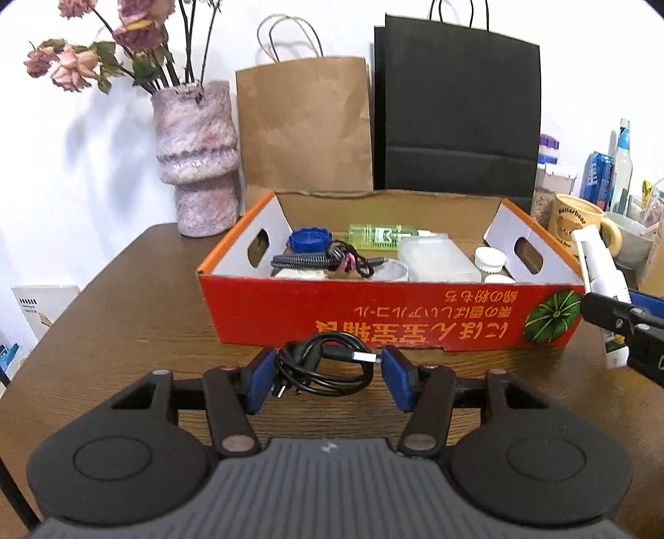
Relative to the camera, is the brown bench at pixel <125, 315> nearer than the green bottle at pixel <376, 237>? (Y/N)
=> Y
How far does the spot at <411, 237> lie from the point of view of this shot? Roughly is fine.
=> 0.33 m
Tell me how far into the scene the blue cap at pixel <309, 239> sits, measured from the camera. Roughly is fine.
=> 0.38 m
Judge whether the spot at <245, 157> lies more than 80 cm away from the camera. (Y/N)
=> N
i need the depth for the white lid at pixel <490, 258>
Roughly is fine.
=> 0.34 m
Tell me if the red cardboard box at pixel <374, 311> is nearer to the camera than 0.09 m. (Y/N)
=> N
